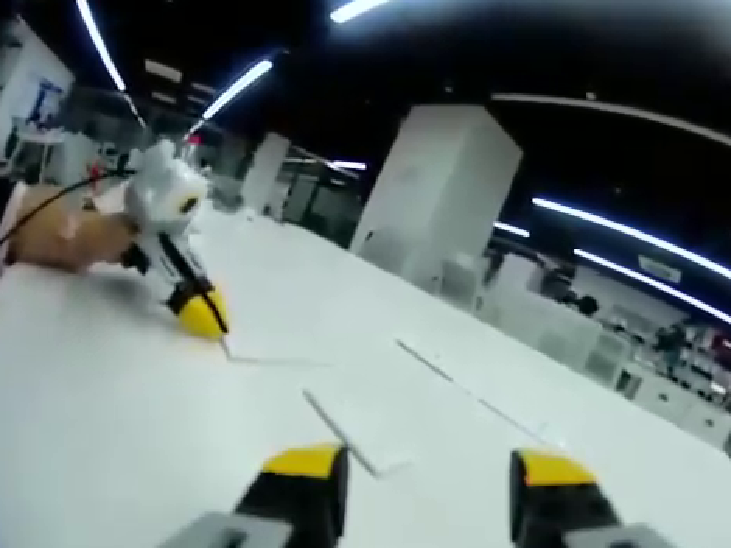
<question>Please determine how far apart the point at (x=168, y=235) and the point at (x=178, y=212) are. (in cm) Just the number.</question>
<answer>3.8</answer>
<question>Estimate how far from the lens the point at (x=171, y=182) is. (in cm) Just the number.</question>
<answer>27.8</answer>
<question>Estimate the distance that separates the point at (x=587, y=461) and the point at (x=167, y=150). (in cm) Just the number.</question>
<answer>57.0</answer>
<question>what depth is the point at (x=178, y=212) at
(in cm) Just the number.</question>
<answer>29.2</answer>
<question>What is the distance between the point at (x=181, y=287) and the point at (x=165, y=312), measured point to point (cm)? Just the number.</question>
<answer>6.1</answer>
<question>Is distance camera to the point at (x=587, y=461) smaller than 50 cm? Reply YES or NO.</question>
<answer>YES</answer>
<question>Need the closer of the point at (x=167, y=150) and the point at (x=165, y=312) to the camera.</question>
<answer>point at (x=167, y=150)</answer>
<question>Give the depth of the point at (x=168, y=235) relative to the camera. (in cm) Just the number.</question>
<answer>31.3</answer>
